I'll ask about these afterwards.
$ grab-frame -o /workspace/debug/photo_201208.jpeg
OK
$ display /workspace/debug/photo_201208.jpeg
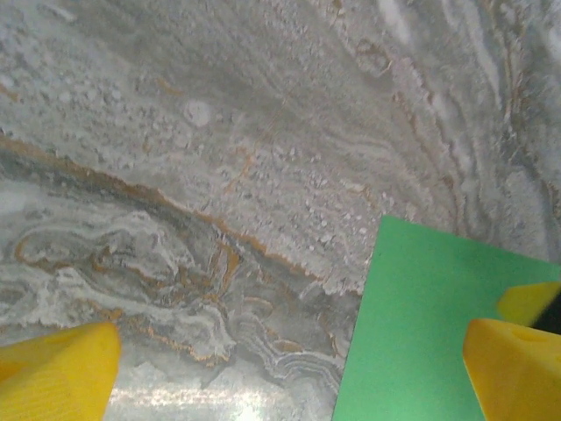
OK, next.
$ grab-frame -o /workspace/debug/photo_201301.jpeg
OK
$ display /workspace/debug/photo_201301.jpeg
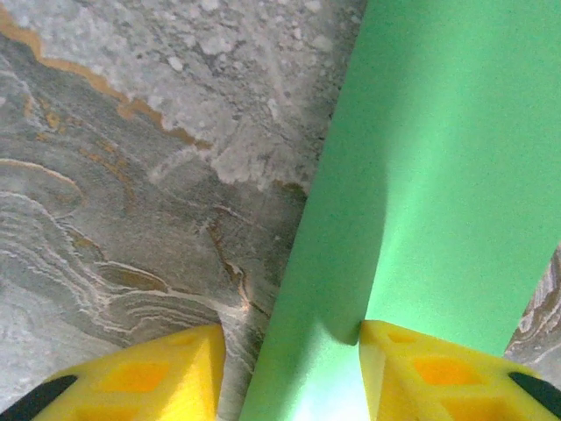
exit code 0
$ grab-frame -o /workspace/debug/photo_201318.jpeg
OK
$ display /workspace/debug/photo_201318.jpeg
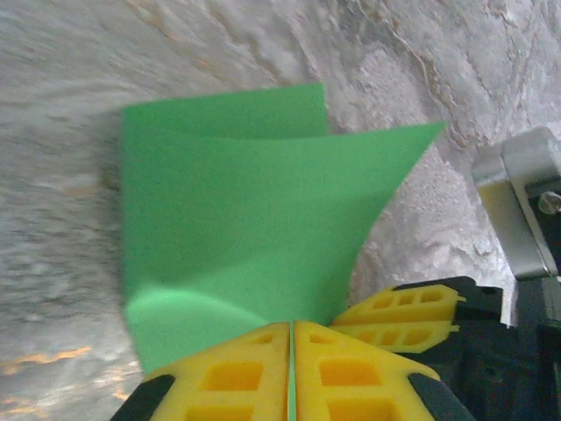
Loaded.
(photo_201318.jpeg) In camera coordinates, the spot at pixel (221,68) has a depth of 11.5 centimeters.
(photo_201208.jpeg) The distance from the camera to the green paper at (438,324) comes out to 21.3 centimeters.
